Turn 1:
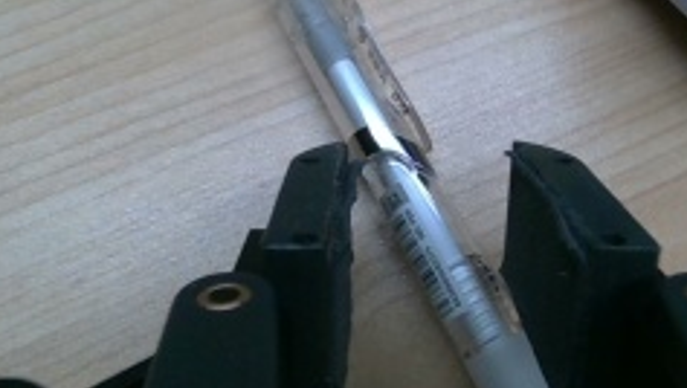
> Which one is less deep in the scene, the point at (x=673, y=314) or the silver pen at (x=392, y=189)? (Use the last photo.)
the point at (x=673, y=314)
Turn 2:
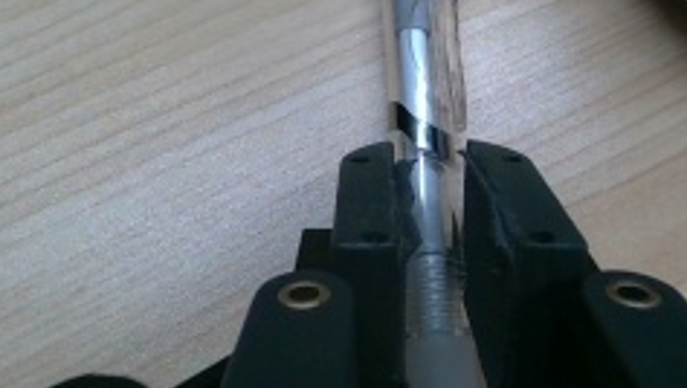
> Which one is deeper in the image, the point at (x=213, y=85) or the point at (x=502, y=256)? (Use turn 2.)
the point at (x=213, y=85)
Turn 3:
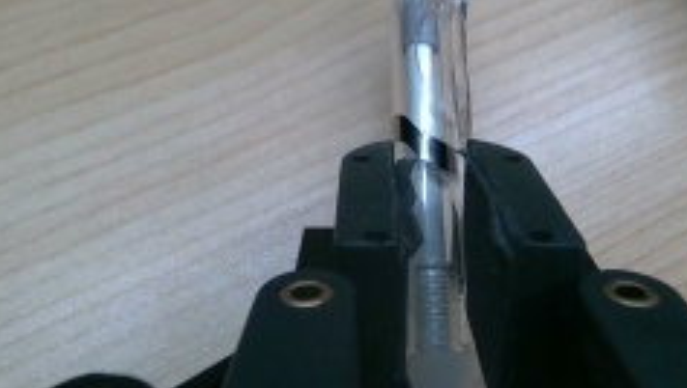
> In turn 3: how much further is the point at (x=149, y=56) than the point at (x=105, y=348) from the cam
33 mm
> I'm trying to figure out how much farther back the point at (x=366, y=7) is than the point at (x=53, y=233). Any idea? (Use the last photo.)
26 mm
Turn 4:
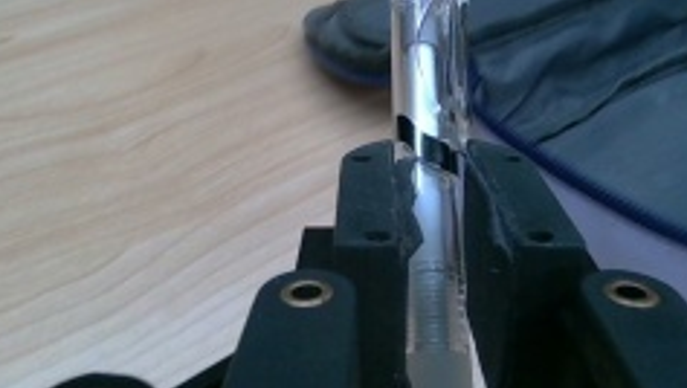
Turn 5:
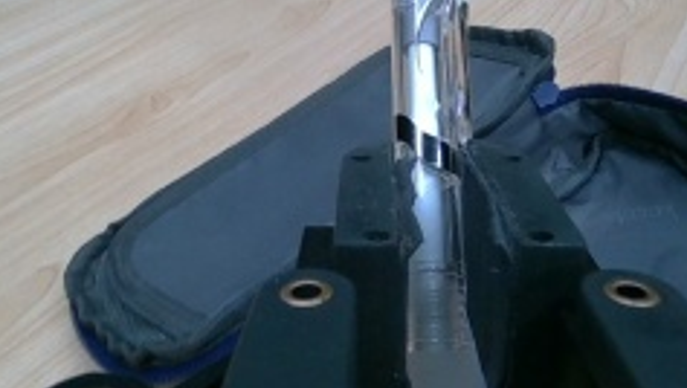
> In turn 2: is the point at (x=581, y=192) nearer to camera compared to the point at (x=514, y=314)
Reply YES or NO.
NO
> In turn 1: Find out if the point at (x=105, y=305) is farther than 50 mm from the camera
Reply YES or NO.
YES
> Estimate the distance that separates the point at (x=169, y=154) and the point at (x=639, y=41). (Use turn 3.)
117 mm
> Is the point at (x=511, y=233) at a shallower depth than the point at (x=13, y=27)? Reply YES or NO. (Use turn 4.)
YES
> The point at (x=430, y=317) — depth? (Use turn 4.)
93 mm
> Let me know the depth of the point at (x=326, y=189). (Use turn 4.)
233 mm
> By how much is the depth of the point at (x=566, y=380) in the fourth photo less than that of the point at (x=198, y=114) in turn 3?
70 mm
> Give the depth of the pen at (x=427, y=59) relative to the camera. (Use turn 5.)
129 mm
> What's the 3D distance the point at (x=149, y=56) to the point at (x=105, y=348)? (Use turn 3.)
72 mm
